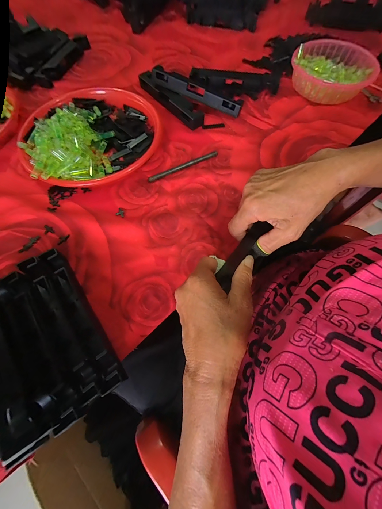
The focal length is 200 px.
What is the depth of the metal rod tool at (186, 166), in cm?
37.5
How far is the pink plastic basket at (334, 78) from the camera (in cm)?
44.5
